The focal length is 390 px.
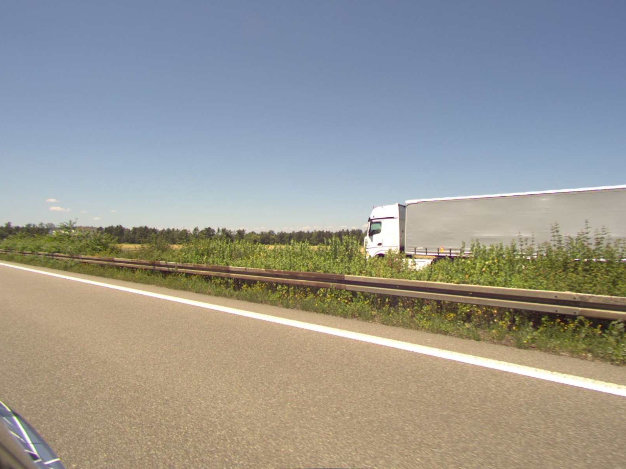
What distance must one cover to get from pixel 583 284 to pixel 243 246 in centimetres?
977

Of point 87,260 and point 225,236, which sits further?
point 87,260

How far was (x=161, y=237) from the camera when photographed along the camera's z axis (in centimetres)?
1671

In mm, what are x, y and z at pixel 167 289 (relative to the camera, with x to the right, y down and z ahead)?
(-4299, 1577, 11769)

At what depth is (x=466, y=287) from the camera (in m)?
6.04

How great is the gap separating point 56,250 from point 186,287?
15.3m

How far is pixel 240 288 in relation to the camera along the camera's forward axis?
12080mm

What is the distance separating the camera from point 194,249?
12.5 meters

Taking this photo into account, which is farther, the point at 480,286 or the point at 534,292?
the point at 480,286

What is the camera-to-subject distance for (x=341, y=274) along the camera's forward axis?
27.8 feet

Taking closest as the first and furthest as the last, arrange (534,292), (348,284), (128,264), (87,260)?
(534,292)
(348,284)
(128,264)
(87,260)

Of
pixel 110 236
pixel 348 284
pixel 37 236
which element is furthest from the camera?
pixel 37 236

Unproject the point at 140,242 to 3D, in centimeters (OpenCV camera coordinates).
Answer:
(-692, 32, 1606)

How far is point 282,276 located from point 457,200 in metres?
12.8

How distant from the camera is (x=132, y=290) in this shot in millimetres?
11604

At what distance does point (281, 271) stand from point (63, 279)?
10.9 metres

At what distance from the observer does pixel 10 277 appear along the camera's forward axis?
16.5 m

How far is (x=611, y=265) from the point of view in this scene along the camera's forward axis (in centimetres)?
578

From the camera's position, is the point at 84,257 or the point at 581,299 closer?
the point at 581,299

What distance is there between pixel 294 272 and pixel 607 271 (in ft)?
18.8

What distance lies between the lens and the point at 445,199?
1938 cm

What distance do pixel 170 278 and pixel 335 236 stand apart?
19.6 feet

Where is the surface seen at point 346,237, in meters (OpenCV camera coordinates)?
(0.83, 0.07, 9.69)
